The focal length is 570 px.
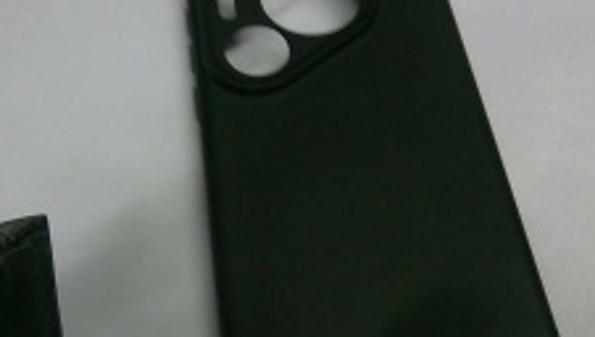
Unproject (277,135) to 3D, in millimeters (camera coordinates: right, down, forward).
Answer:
(-5, -8, 150)

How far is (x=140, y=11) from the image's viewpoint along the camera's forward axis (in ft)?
0.584

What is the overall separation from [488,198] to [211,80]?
0.258 feet

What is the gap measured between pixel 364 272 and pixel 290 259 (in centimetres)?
1.8

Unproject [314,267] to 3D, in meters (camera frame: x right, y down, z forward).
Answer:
(0.004, 0.023, 0.134)

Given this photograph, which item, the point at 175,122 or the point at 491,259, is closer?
the point at 491,259

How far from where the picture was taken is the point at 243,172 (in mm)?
144

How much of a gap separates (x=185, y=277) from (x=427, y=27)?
0.098m

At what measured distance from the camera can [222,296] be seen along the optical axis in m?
0.131

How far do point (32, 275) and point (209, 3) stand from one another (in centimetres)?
10.9

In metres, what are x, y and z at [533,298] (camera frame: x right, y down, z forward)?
(0.055, 0.031, 0.133)

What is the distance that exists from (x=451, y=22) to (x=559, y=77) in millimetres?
37

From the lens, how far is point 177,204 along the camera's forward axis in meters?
0.149

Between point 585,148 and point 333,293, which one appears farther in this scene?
point 585,148

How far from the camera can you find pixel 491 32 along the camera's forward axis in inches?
7.09

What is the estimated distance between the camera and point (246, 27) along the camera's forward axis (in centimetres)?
17.1

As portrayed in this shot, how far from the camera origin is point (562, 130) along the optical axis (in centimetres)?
16.5

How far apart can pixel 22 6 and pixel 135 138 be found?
2.38 inches

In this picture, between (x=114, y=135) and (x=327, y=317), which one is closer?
(x=327, y=317)

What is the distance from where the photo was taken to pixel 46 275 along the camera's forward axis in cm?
8.4

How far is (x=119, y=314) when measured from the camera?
135 millimetres
